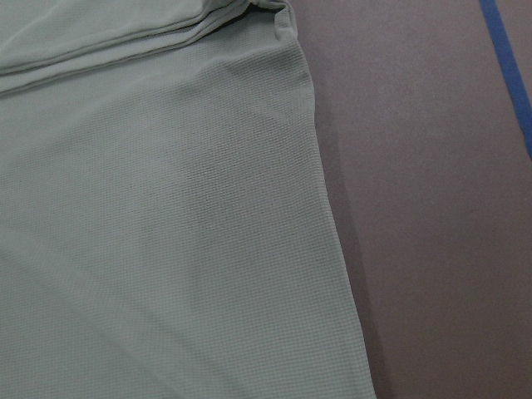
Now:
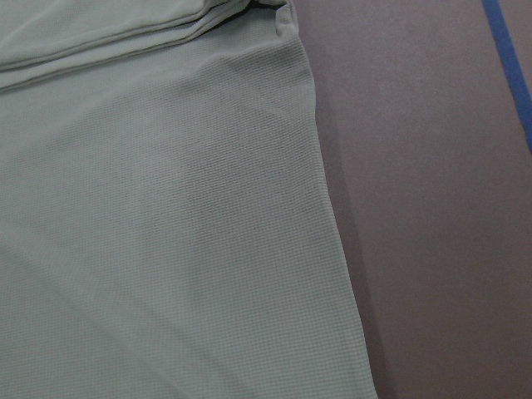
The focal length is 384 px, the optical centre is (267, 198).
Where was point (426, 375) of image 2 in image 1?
[425, 379]
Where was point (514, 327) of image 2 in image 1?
[514, 331]
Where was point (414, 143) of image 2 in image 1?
[413, 147]
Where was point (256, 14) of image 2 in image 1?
[255, 18]
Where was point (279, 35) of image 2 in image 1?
[278, 39]
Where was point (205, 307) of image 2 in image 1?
[205, 312]
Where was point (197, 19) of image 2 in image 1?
[196, 23]
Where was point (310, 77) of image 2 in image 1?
[309, 81]
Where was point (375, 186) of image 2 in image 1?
[374, 190]
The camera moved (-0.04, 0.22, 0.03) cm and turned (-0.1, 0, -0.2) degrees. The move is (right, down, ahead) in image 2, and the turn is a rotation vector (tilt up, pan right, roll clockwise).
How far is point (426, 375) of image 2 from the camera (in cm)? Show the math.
Same point in image 1: (425, 379)
Lens distortion: small
Corrected for the turn = (425, 379) rotated by (0.1, 0, 0.2) degrees = (424, 379)
Shift in y = 379 - 375 = 4 px, too small to triangulate
Depth by eye ≈ 20.2 cm
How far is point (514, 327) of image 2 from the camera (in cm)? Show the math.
Same point in image 1: (514, 331)
Lens distortion: small
Corrected for the turn = (514, 331) rotated by (0.1, 0, 0.2) degrees = (513, 331)
Shift in y = 331 - 327 = 4 px, too small to triangulate
Depth by eye ≈ 20.0 cm
